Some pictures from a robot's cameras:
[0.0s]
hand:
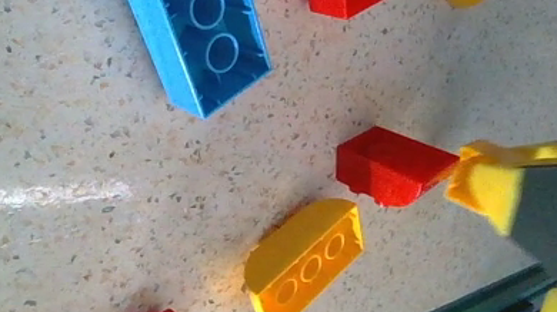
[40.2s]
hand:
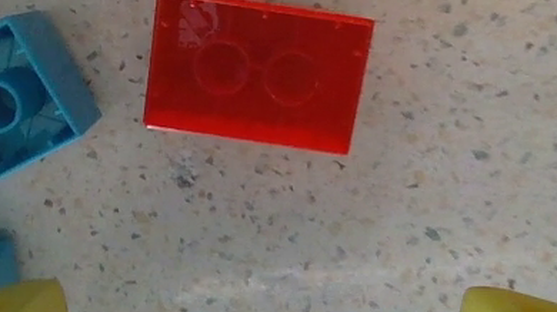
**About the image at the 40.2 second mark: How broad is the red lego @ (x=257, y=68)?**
about 0.031 m

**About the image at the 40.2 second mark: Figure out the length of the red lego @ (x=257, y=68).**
about 0.048 m

